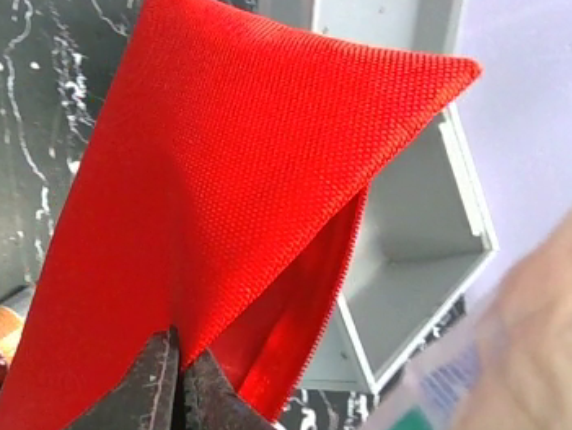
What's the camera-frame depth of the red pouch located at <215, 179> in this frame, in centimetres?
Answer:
around 14.3 cm
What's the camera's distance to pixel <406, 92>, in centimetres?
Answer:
around 13.9 cm
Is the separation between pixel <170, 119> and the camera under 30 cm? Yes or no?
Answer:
yes
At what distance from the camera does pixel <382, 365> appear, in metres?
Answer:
around 0.497 m
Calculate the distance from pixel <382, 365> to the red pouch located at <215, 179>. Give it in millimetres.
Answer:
around 385 mm
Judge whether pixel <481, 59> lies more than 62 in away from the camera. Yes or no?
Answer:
no
